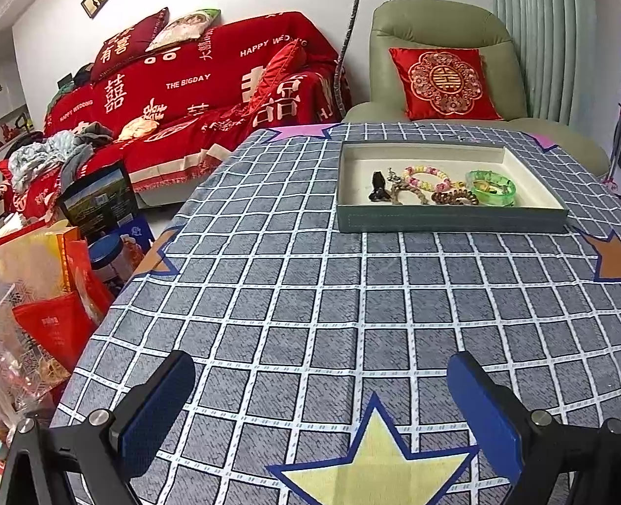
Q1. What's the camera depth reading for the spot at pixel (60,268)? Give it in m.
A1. 0.454 m

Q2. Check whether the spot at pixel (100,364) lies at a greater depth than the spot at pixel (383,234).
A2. no

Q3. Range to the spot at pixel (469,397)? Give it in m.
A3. 0.079 m

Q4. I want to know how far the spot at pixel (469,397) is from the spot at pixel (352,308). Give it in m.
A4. 0.171 m

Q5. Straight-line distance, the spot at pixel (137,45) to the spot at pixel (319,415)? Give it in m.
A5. 2.219 m

